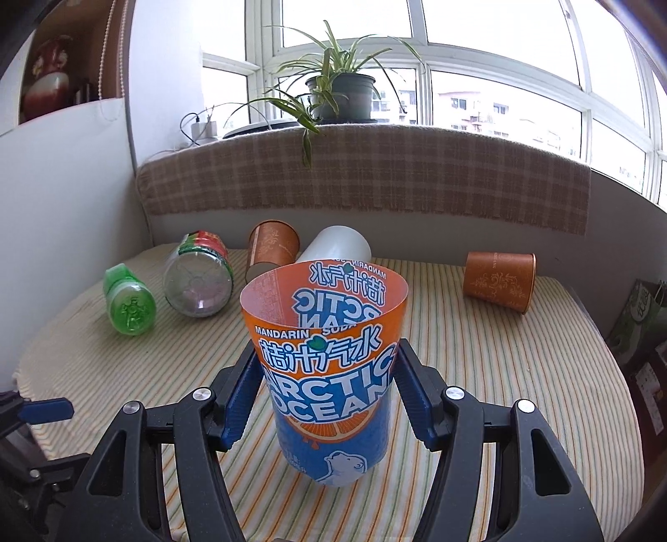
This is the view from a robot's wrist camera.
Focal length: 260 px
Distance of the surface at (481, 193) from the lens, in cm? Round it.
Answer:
31 centimeters
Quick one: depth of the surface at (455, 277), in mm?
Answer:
314 millimeters
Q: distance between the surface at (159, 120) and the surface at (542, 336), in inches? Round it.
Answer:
34 inches
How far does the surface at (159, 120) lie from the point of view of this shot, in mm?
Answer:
459 millimeters
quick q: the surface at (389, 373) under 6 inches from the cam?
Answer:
yes
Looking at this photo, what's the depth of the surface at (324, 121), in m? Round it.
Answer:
0.35 meters
